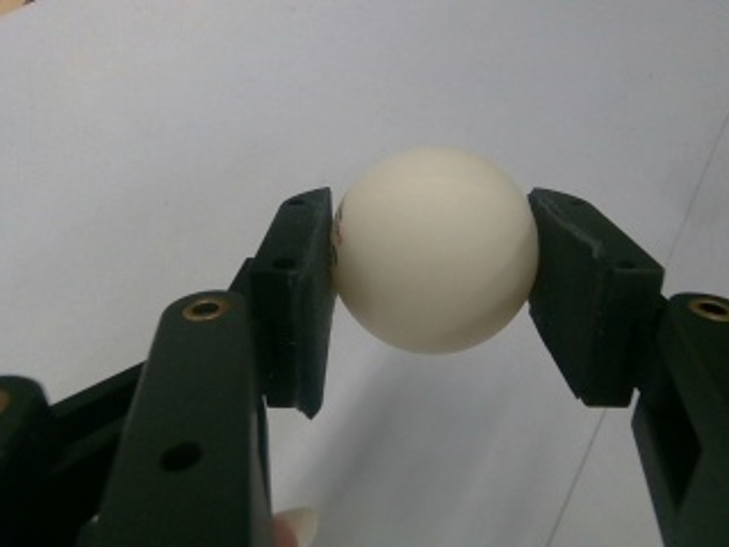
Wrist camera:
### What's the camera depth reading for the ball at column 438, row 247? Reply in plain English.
Somewhere near 0.098 metres.

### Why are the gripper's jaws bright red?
The gripper's jaws aren't bright red; they are black or very dark.

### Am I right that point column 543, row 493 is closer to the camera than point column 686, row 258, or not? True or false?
True.

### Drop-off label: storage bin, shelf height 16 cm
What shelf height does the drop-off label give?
16 cm

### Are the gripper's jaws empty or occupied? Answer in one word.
Occupied

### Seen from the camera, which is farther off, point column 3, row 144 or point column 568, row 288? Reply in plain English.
Probably point column 3, row 144.

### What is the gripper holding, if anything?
A plain off-white ball

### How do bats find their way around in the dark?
Many bats use echolocation, making high-pitched calls and listening for the echoes.

